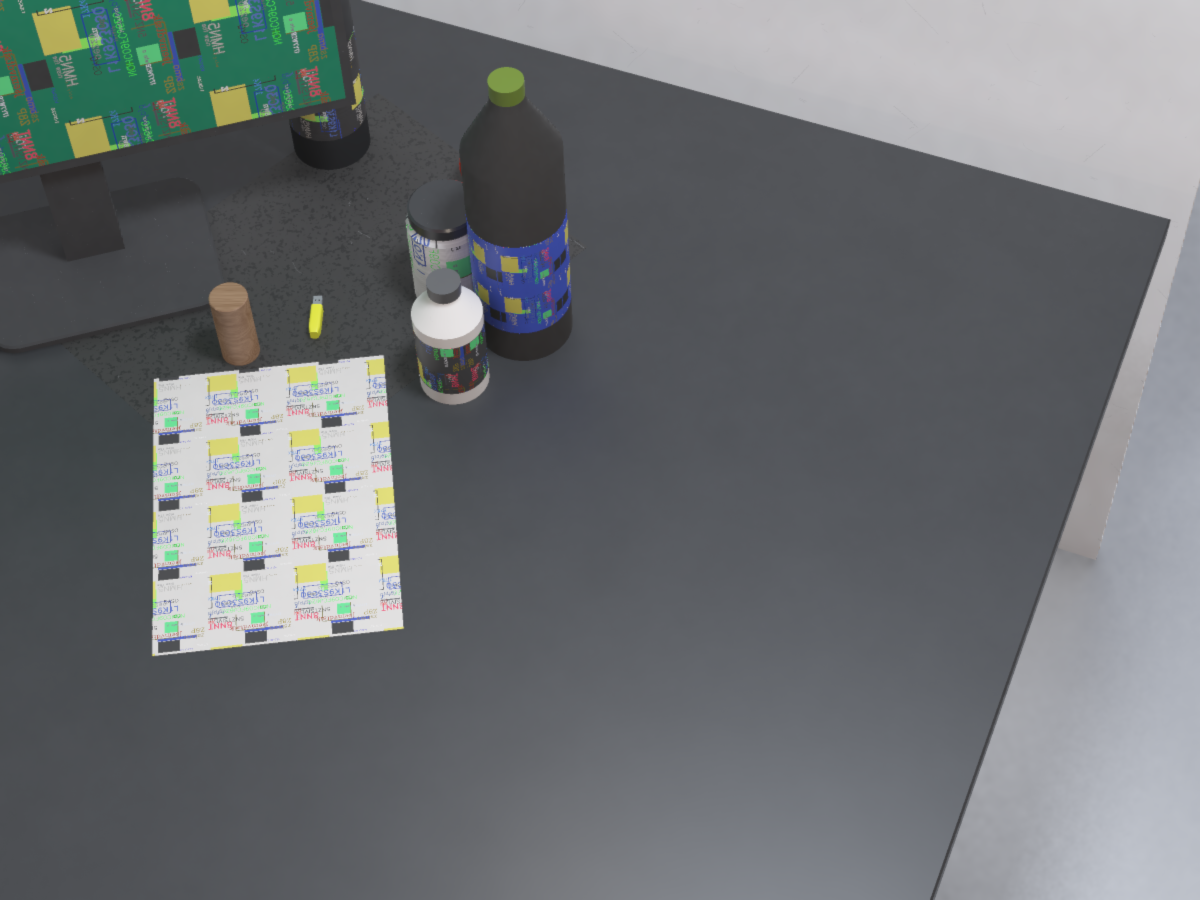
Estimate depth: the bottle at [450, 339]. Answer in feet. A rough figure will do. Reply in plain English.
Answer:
I'd estimate 6 feet.
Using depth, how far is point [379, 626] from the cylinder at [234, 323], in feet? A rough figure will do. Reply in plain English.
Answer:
The distance is about 1 foot.
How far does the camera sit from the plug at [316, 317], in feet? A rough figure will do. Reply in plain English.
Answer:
About 7 feet.
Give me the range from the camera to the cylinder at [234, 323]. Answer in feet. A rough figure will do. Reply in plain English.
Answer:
Somewhere near 7 feet.
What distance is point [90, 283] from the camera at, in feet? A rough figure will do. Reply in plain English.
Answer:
I'd say 7 feet.
